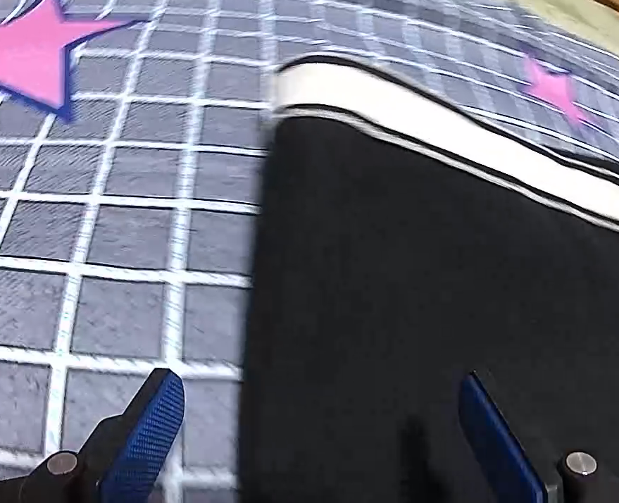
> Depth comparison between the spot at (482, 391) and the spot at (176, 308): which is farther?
the spot at (176, 308)
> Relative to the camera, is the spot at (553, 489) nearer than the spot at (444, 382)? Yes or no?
yes
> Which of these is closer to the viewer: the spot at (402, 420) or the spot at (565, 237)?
the spot at (402, 420)
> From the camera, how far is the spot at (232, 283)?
0.18 meters
